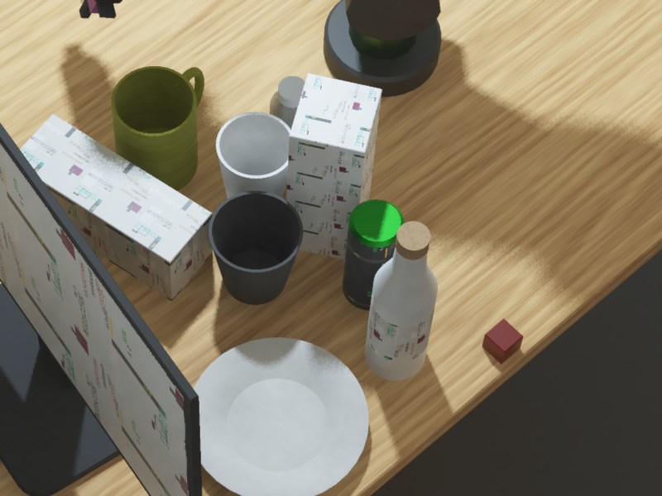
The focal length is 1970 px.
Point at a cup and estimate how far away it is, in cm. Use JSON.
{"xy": [255, 245], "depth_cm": 198.3}
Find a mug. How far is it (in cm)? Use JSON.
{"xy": [155, 112], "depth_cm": 203.2}
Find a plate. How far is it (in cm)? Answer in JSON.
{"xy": [280, 418], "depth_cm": 189.7}
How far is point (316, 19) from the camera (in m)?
2.141
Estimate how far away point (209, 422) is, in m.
1.883
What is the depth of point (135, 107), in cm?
201.2
